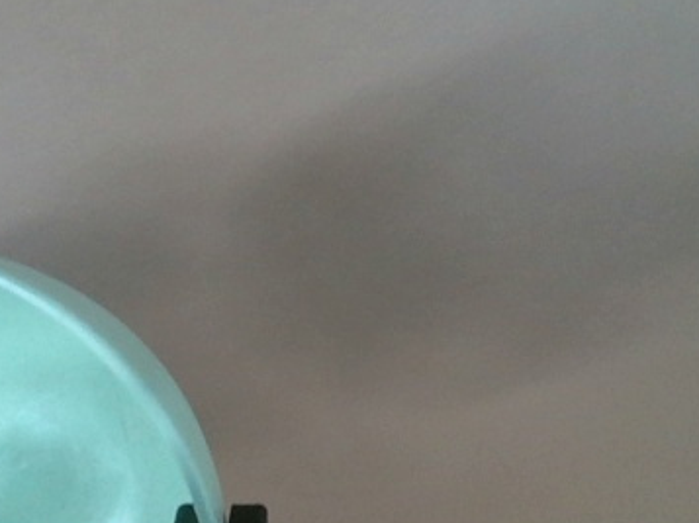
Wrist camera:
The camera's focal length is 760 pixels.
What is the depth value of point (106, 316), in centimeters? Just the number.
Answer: 17.7
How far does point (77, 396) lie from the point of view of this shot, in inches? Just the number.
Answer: 7.6
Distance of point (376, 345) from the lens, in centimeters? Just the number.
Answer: 33.4
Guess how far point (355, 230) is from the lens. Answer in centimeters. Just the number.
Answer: 31.9
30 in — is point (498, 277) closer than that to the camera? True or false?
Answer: true
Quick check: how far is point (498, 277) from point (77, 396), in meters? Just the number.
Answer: 0.191
